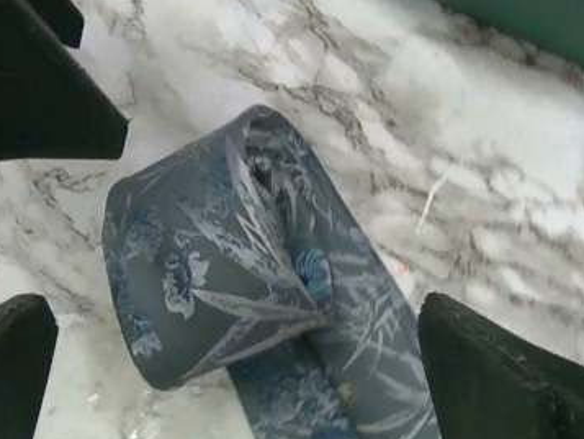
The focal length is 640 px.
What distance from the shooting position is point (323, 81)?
0.28 metres

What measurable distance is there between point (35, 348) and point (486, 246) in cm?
17.7

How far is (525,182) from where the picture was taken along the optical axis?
25.6cm

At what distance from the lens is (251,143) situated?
211mm

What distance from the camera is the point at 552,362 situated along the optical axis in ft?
0.33

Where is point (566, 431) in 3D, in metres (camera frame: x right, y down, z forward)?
(0.033, 0.026, 0.079)

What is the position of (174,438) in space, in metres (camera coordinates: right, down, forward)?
(-0.047, 0.087, 0.251)

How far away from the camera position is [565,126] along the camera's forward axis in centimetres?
25.9

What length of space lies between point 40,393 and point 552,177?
8.00 inches

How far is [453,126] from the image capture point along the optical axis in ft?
0.88

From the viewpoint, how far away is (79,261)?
27.8 cm

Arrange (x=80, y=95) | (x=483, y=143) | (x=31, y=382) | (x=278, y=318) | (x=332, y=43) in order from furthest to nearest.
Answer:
(x=332, y=43), (x=483, y=143), (x=278, y=318), (x=80, y=95), (x=31, y=382)

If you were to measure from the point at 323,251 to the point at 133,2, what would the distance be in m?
0.16

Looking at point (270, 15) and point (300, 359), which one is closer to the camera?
point (300, 359)

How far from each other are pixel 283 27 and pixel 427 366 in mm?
194

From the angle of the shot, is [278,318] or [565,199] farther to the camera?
[565,199]

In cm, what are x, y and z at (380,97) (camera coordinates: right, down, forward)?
(3.7, -5.2, 27.5)

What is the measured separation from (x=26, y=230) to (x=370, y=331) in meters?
0.16

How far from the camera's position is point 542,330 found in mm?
241

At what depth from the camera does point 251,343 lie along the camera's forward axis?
205mm

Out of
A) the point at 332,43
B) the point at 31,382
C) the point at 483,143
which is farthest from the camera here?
the point at 332,43

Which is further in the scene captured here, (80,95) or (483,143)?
(483,143)
